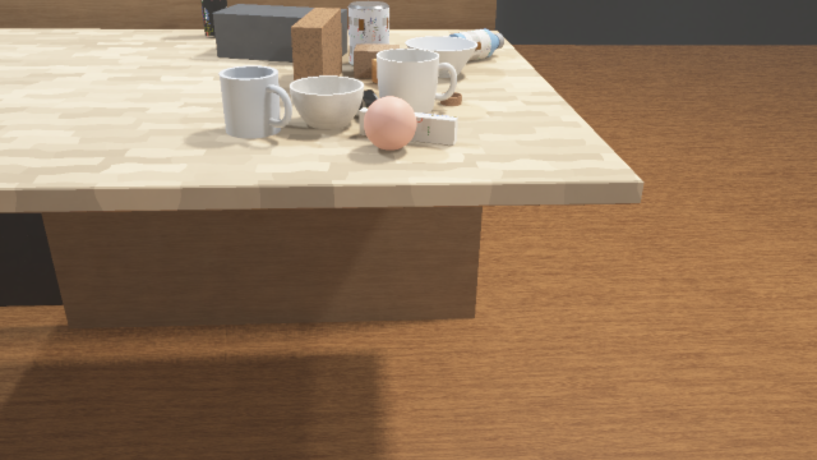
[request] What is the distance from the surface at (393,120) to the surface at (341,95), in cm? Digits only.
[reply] 11.4
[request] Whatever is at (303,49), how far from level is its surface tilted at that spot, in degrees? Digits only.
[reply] 90
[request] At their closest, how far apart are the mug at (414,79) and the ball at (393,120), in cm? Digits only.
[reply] 10.8
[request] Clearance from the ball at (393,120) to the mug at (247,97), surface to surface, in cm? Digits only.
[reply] 9.4
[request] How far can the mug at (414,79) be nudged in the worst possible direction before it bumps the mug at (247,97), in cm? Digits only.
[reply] 15.6
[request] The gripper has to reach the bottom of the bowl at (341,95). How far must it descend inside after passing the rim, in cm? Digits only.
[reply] 5.1
